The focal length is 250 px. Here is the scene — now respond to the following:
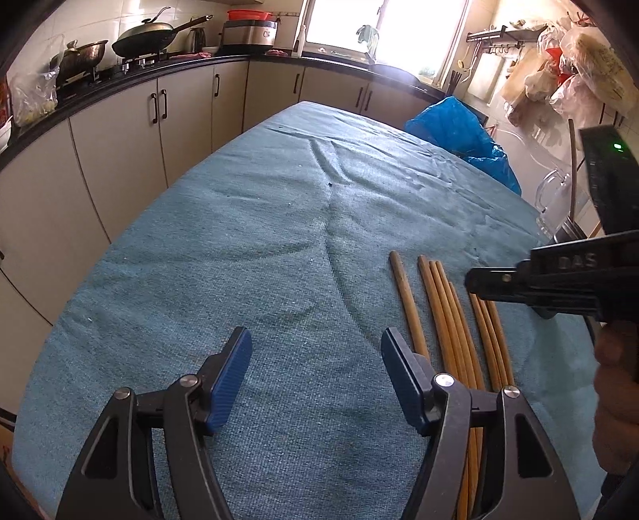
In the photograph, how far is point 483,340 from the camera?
0.15 metres

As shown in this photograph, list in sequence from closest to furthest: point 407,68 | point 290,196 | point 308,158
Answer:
point 290,196 → point 308,158 → point 407,68

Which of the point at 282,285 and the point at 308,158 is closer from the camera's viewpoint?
the point at 282,285

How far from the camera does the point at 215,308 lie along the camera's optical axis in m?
0.13

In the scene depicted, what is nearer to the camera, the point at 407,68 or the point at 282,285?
the point at 282,285

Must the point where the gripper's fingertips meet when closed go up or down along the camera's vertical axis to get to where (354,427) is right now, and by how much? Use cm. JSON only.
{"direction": "down", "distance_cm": 4.6}

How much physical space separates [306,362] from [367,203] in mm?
164

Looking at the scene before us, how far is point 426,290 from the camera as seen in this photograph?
0.17 m

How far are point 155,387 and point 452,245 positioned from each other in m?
0.27

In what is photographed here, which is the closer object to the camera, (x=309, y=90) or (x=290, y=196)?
(x=290, y=196)

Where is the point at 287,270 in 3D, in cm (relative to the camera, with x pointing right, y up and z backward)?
(-1.9, -0.2, -15.8)

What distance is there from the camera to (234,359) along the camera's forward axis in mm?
89

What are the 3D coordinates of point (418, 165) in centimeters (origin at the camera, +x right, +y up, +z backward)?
(15.9, 15.9, -33.8)

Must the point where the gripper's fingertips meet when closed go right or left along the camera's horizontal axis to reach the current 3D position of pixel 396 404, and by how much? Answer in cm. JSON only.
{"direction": "right", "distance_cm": 4.4}

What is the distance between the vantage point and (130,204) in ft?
2.40

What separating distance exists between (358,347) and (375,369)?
0.02 meters

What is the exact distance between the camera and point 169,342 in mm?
109

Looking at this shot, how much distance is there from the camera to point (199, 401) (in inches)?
2.63

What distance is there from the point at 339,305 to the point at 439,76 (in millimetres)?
2083

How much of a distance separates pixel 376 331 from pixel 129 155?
961mm

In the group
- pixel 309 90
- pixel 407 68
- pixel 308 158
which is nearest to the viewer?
pixel 308 158

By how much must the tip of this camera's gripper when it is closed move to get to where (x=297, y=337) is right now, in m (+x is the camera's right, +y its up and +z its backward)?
(-0.010, -0.003, -0.001)

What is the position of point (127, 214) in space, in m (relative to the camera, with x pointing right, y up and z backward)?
(-0.743, 0.208, -0.734)

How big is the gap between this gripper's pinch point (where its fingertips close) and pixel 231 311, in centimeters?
4.9

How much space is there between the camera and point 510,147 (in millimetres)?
759

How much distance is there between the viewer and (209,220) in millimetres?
170

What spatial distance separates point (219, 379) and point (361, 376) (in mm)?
79
